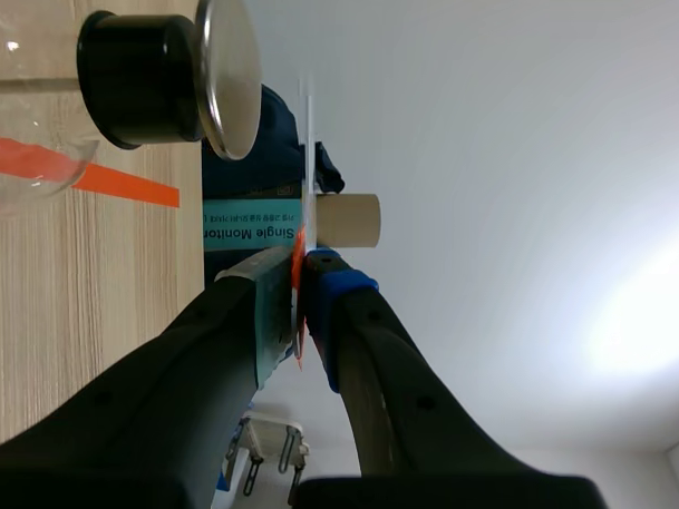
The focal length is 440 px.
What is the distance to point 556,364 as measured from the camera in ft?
5.461

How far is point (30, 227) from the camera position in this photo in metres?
0.247

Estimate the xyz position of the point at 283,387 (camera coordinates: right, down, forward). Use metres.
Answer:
(-0.242, 0.577, 1.897)

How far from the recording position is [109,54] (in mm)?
116

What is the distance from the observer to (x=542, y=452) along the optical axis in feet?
7.445

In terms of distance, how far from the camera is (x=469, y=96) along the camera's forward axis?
36.99 inches

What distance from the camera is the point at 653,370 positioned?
1.646m

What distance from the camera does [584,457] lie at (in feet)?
7.323

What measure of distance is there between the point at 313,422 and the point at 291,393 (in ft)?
0.993

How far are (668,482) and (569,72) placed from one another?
2264mm

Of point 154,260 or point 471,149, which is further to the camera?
point 471,149

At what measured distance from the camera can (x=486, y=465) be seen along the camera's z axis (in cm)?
5.6

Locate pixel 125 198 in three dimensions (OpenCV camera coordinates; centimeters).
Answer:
(-16.9, -4.4, 34.3)

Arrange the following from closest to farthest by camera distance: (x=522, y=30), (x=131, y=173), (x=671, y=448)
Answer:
(x=131, y=173)
(x=522, y=30)
(x=671, y=448)

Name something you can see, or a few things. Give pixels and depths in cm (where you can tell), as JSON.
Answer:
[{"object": "metal disc", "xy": [230, 67], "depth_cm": 12.6}, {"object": "paddle", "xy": [310, 145]}]

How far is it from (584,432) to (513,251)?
138.1cm

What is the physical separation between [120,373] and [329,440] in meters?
2.403

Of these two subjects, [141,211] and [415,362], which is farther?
[141,211]
